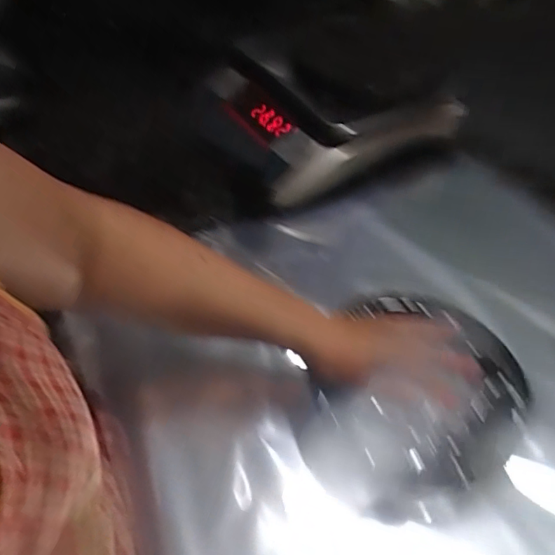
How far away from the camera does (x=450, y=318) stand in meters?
0.466

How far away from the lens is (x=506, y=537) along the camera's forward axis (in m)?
0.373

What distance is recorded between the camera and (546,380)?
18.47 inches

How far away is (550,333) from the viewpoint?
52.1cm

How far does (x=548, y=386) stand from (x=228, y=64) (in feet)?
2.013

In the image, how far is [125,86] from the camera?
2.262 ft

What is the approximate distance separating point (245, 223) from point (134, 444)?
29.5cm

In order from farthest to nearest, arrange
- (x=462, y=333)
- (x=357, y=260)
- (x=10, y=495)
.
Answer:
(x=357, y=260) > (x=462, y=333) > (x=10, y=495)

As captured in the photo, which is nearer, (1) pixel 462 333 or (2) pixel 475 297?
(1) pixel 462 333

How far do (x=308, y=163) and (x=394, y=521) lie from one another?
41.1 cm

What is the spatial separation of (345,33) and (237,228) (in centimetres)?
34.5

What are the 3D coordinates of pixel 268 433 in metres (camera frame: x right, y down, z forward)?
(-0.009, 0.141, 0.440)

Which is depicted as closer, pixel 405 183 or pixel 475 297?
pixel 475 297

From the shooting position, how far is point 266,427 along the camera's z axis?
0.443 meters

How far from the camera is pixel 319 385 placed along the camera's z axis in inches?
16.16

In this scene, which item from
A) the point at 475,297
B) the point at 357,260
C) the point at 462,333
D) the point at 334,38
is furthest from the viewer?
the point at 334,38

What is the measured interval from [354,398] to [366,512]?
0.302 feet

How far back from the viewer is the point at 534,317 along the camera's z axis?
1.762 feet

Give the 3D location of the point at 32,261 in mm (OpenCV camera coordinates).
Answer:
(-147, -9, 291)

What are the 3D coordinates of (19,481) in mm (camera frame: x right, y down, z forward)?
(-95, 75, 180)

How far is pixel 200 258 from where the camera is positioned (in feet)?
1.232

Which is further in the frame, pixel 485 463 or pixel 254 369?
pixel 254 369

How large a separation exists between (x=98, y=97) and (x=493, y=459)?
635mm
